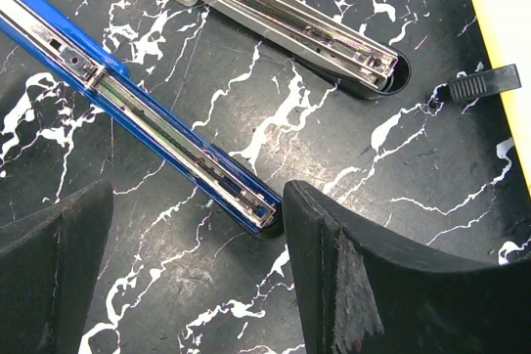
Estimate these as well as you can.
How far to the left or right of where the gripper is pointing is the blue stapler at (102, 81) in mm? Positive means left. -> 61
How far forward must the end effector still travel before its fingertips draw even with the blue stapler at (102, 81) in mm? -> 95
